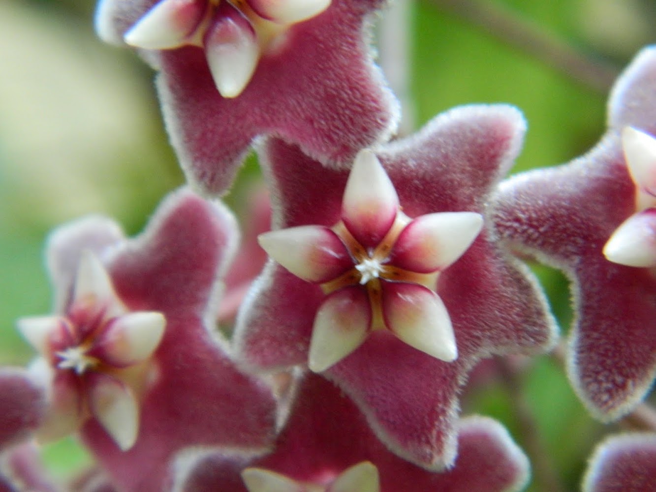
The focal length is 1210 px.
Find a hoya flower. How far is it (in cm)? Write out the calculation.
Location: (395, 276)
Edge pixels: (374, 431), (439, 116)
Apparent size = √((439 − 374)² + (431 − 116)²) = 322 px
Real size ≈ 1.4 cm
Depth = focal length × real size ÷ apparent size = 1210 × 1.4 ÷ 322 = 5.3 cm
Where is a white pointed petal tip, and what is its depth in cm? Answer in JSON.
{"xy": [307, 252], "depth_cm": 5.2}
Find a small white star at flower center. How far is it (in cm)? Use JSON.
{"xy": [75, 359], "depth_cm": 5.8}
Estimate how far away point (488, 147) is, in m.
0.053
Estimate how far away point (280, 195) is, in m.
0.053
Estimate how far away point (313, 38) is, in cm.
5.4
